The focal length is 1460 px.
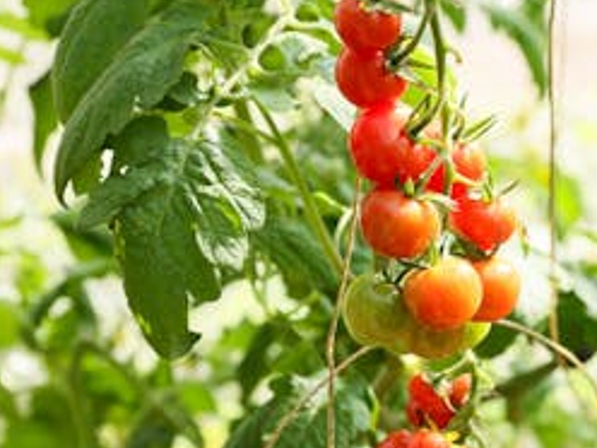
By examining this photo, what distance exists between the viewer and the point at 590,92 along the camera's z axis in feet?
8.49

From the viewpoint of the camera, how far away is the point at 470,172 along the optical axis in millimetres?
714

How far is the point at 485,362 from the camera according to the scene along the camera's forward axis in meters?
0.93

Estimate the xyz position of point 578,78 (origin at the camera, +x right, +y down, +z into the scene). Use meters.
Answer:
(0.51, -0.27, 2.65)

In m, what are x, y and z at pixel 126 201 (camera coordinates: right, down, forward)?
(-0.09, -0.01, 0.75)

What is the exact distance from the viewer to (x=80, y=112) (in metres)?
0.80

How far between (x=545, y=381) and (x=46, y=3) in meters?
0.52

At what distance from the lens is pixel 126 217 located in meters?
0.75

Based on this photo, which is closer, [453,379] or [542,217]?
[453,379]

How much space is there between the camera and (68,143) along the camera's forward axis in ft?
2.61

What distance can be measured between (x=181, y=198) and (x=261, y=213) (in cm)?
5

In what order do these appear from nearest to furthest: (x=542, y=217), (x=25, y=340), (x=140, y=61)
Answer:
(x=140, y=61)
(x=25, y=340)
(x=542, y=217)

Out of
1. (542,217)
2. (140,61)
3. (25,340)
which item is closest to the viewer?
(140,61)

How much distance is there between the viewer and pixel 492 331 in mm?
947

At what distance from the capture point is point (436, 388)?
32.5 inches

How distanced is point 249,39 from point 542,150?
2.66 ft

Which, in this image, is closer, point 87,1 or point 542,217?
point 87,1

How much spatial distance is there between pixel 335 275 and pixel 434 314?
0.90 ft

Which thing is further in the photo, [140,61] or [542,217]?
[542,217]

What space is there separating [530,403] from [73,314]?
414 mm

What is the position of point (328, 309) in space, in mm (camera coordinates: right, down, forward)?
(22, 62, 1056)

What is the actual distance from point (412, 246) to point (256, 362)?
1.51ft

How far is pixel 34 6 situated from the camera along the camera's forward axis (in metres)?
1.22
